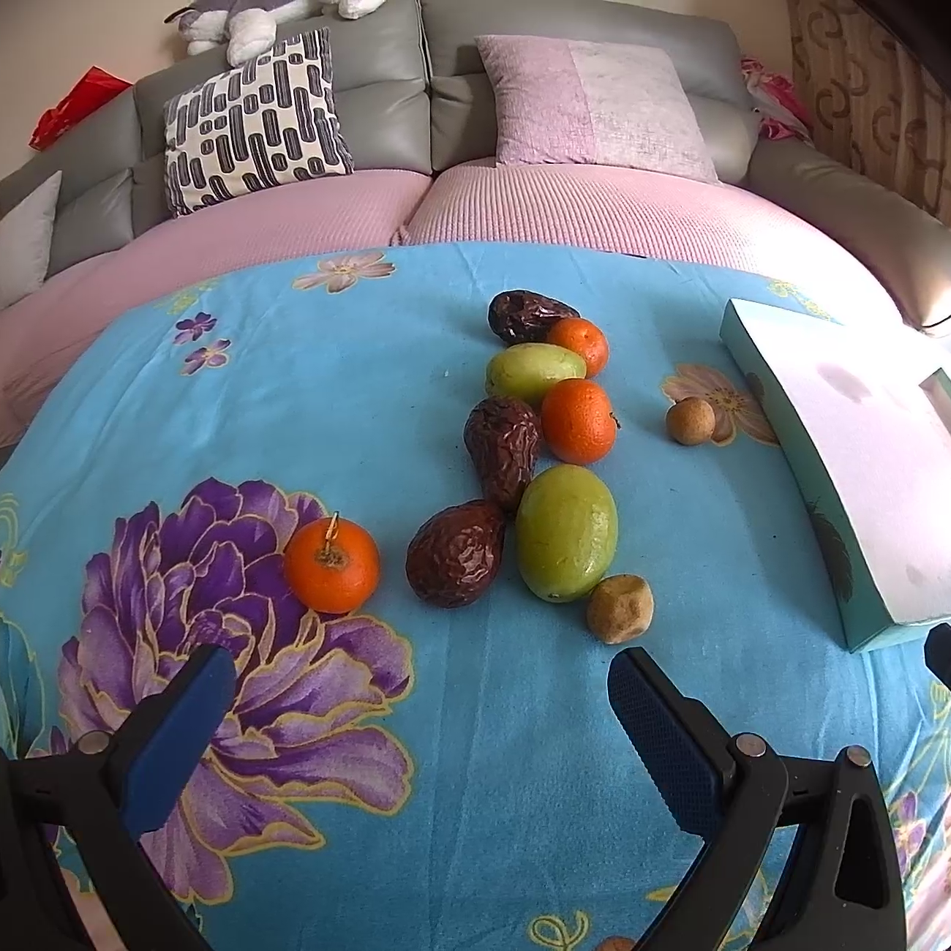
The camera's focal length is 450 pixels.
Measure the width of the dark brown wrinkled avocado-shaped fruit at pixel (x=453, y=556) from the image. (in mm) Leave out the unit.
33
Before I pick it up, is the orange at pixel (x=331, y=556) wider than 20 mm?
Yes
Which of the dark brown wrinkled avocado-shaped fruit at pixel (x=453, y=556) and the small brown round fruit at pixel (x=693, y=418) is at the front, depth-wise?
dark brown wrinkled avocado-shaped fruit
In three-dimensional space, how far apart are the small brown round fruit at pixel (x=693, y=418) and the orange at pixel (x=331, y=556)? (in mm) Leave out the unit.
178
